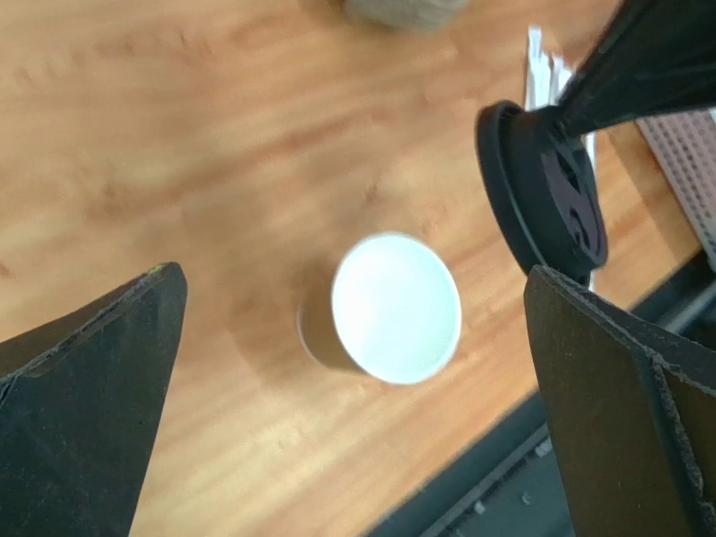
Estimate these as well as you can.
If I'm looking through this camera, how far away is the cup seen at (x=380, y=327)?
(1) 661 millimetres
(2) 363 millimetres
2
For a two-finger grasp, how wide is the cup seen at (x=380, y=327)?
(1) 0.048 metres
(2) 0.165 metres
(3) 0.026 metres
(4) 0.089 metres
4
